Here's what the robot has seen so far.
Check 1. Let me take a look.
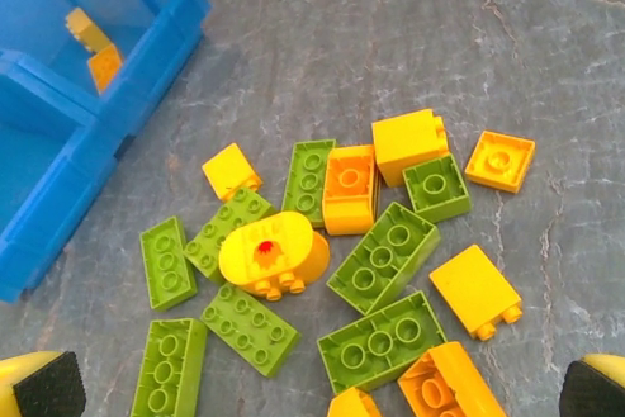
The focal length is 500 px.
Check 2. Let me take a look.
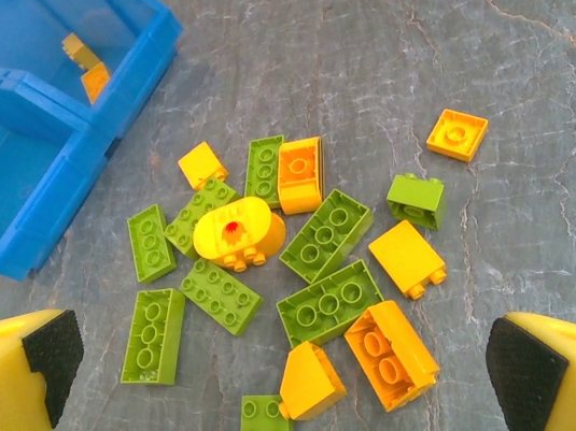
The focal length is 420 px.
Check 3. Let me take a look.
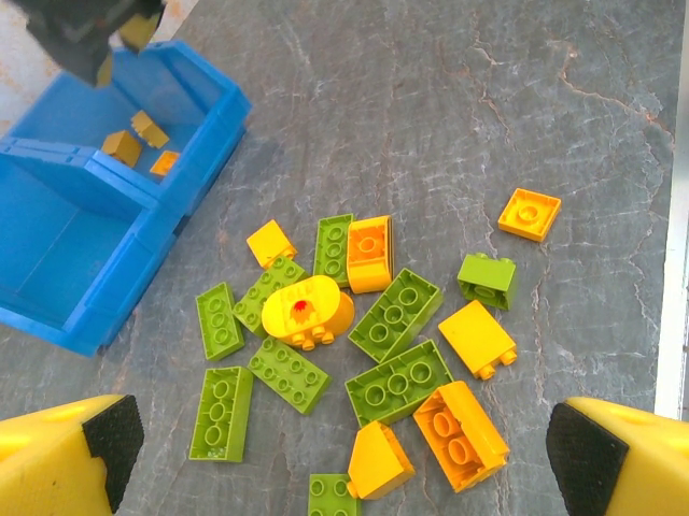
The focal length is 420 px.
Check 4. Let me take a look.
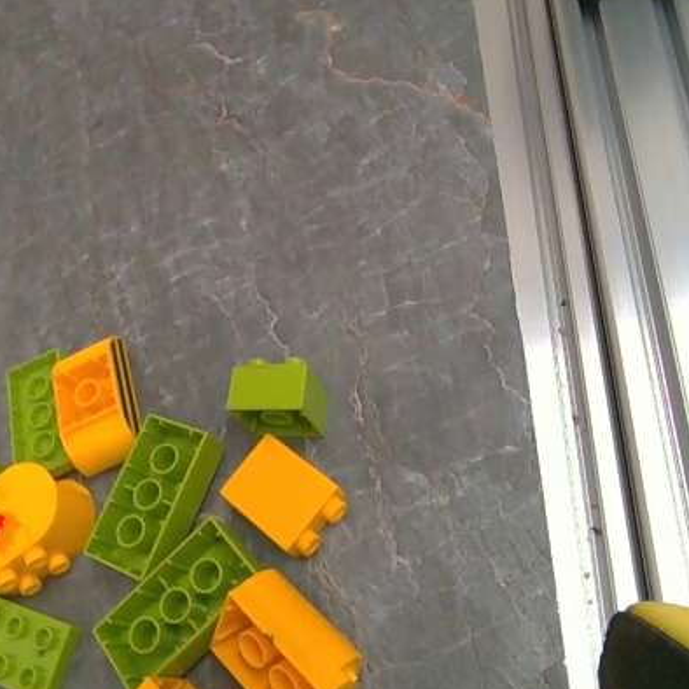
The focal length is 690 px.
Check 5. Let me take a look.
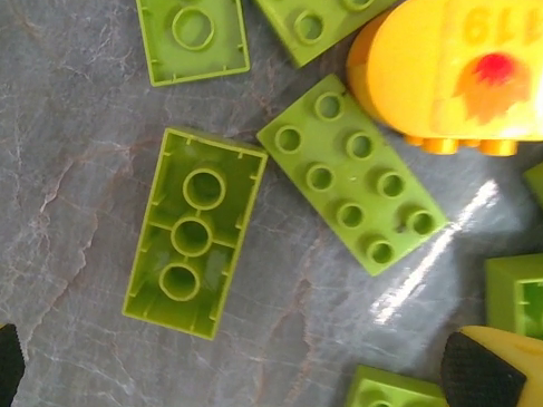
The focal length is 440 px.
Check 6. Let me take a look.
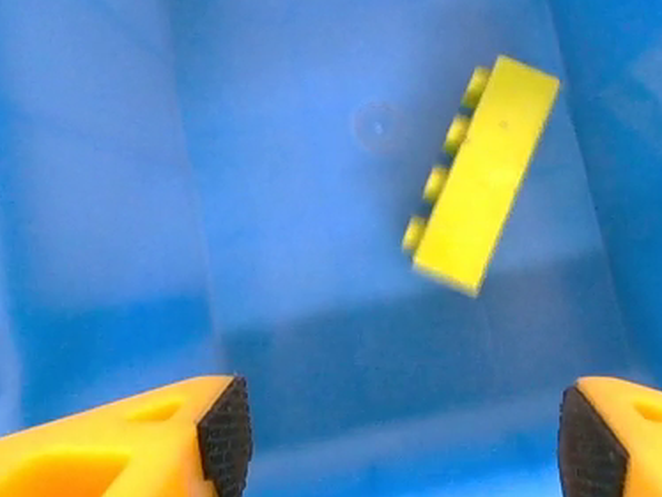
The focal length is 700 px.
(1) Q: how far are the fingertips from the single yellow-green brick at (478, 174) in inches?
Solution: 4.2
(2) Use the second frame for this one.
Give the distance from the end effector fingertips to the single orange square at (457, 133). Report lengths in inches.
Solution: 9.9
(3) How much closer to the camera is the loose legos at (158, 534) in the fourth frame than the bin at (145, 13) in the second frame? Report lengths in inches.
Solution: 7.0
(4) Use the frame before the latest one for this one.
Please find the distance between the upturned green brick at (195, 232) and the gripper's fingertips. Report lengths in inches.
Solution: 2.2
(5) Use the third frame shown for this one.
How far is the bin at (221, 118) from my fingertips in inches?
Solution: 16.2
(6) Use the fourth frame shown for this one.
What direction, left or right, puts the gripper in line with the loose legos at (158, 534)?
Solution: left
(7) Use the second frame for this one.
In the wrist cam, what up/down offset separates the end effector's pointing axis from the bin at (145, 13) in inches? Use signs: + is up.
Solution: +1.2
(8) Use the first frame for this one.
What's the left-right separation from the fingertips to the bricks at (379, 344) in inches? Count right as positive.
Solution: +1.2
